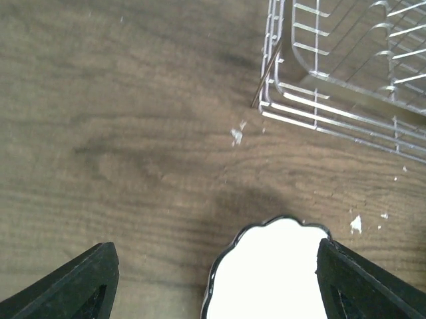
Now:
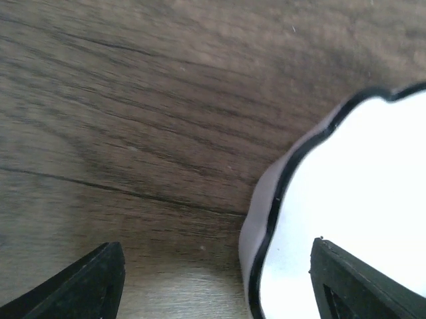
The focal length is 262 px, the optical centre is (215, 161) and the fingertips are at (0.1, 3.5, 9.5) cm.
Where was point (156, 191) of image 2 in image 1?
[156, 278]
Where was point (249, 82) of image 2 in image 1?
[203, 213]
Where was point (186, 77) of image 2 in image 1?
[170, 215]
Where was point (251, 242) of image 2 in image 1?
[202, 301]
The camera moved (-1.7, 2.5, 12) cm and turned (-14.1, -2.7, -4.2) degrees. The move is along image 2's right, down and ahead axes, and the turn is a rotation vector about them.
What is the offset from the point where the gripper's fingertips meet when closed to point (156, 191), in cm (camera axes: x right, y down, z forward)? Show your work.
Same point in image 1: (156, 278)
Lens distortion: small, but the point shifts too little to triangulate reliably
Estimated depth: about 11.4 cm
Right of the camera = (x - centre x) * depth / focal length = (156 - 215) * 11.4 / 262 = -2.6 cm
Down from the camera = (y - centre y) * depth / focal length = (191 - 161) * 11.4 / 262 = 1.3 cm
Offset = (right, down, depth) - fingertips = (-2.6, 1.3, 11.4) - (0.1, 3.5, 9.5) = (-2.7, -2.2, 1.9) cm
Is that point where the fingertips would close? no
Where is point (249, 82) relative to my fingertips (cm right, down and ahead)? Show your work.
Same point in image 1: (203, 213)
Lens distortion: small
Without the rotation = (203, 213) rotated by (14.1, 2.7, 4.2) degrees = (214, 147)
Disparity in y = 147 - 82 = 65 px
Pixels from centre = 147 - 161 = -14 px
Depth = (focal length * move down - pixels from centre * move ahead) / disparity = (262 * 2.5 - (-14) * 12) / 65 = (655 - (-168)) / 65 = 823 / 65 = 12.7 cm
Right of the camera = (x - centre x) * depth / focal length = (249 - 215) * 12.7 / 262 = 1.6 cm
Down from the camera = (y - centre y) * depth / focal length = (82 - 161) * 12.7 / 262 = -3.8 cm
Offset = (right, down, depth) - fingertips = (1.6, -3.8, 12.7) - (0.1, 3.5, 9.5) = (1.5, -7.3, 3.2) cm
Is that point where the fingertips would close? no
